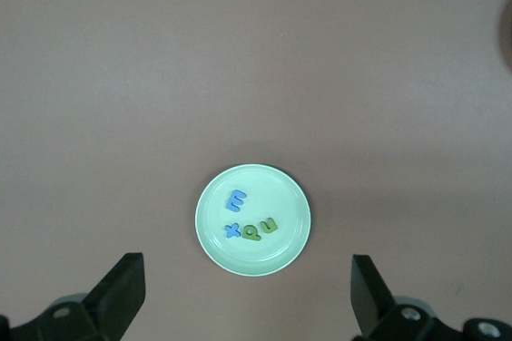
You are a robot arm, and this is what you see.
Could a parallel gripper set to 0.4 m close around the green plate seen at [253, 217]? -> yes
